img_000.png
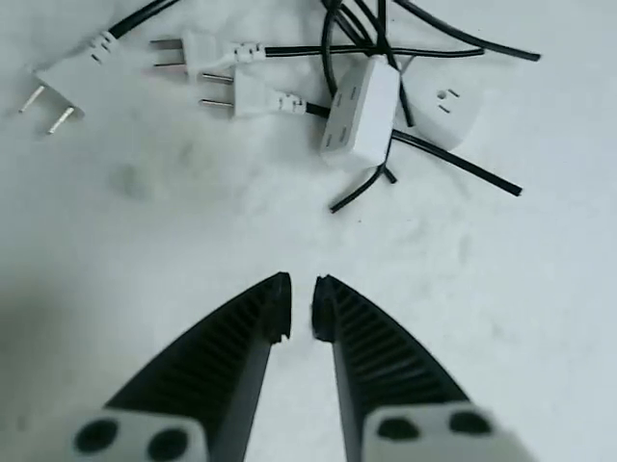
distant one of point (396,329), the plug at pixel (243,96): The plug at pixel (243,96).
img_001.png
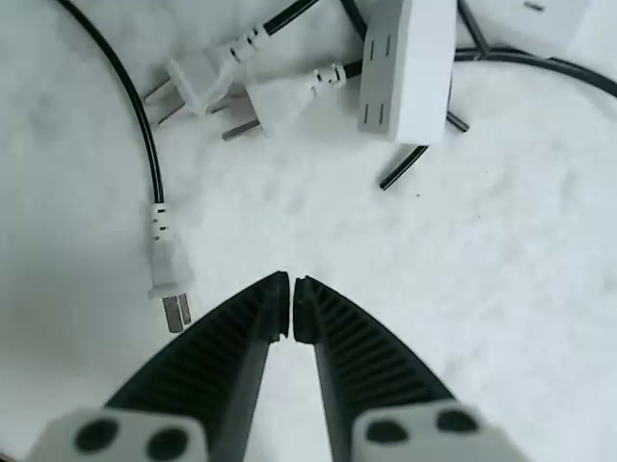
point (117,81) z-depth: 17 centimeters.
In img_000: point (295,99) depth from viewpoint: 23 centimeters.
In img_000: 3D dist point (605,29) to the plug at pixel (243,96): 27 centimeters.
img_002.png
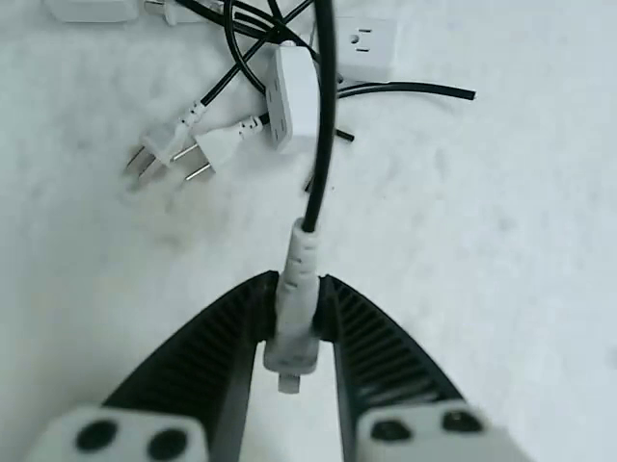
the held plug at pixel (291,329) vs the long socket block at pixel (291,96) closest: The held plug.
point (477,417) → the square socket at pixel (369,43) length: 21 centimeters.
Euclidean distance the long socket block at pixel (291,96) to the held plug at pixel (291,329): 13 centimeters.
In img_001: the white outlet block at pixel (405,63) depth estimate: 13 centimeters.
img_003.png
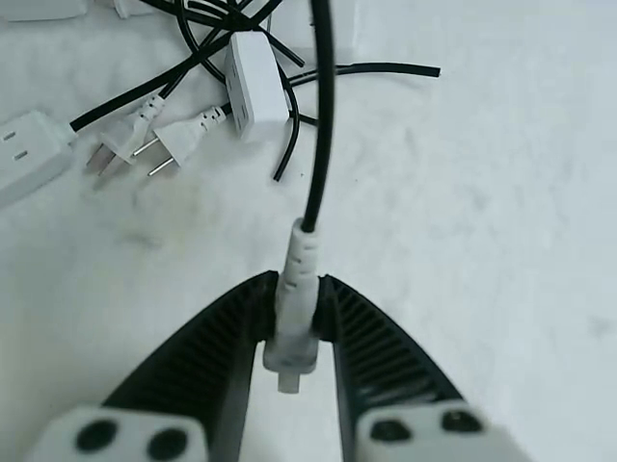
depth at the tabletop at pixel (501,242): 24 centimeters.
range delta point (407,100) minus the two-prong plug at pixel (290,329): 12 centimeters.
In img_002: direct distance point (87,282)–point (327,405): 14 centimeters.
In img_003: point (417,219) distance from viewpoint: 24 centimeters.
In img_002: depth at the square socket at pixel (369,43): 24 centimeters.
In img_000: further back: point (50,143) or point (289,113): Point (289,113).
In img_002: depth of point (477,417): 8 centimeters.
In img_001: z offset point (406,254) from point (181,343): 9 centimeters.
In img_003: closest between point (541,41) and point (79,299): Point (79,299).
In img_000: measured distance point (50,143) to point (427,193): 19 centimeters.
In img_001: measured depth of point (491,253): 19 centimeters.
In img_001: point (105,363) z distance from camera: 20 centimeters.
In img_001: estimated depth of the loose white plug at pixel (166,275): 19 centimeters.
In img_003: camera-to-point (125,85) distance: 25 centimeters.
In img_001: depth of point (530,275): 19 centimeters.
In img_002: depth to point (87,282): 23 centimeters.
